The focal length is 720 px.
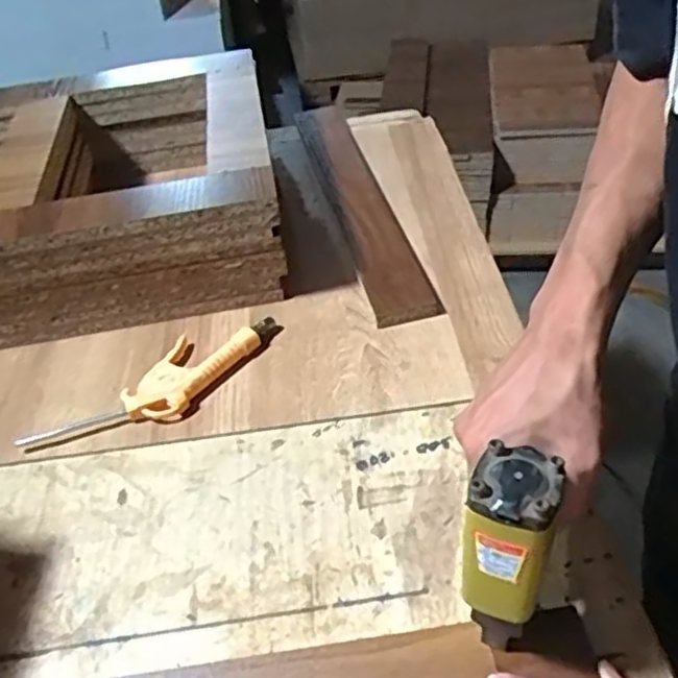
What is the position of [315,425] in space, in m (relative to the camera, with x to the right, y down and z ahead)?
(-0.020, 0.073, 0.611)

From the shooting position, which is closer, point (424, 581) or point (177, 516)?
point (424, 581)

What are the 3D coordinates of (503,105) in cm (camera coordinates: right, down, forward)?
(46.6, -66.1, 203.0)

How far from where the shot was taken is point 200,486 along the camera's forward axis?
57.5 centimetres

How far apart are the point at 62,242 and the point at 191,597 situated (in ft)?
1.127

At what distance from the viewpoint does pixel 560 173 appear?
6.550 feet

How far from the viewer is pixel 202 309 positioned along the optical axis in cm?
73.6

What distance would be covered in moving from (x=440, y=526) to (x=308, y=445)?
0.432 ft

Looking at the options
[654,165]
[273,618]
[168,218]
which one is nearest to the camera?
[654,165]

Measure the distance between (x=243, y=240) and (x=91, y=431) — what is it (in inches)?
8.82

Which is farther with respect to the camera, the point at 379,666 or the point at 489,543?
the point at 379,666

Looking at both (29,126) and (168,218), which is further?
(29,126)

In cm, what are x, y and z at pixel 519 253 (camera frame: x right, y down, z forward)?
(51.6, -24.2, 204.0)

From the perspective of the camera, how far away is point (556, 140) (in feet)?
6.471

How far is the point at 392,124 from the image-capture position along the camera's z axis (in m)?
1.039

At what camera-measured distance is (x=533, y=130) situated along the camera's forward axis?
1.955 metres

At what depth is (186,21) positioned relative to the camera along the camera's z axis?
2.454 m

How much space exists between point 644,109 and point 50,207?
53.1cm

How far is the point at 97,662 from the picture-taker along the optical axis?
1.555 feet

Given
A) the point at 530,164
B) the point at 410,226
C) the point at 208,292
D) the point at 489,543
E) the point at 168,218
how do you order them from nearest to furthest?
the point at 489,543, the point at 168,218, the point at 208,292, the point at 410,226, the point at 530,164

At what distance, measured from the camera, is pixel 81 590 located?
0.517 metres

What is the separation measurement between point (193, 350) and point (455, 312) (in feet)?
0.848

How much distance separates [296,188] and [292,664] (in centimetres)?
61.2
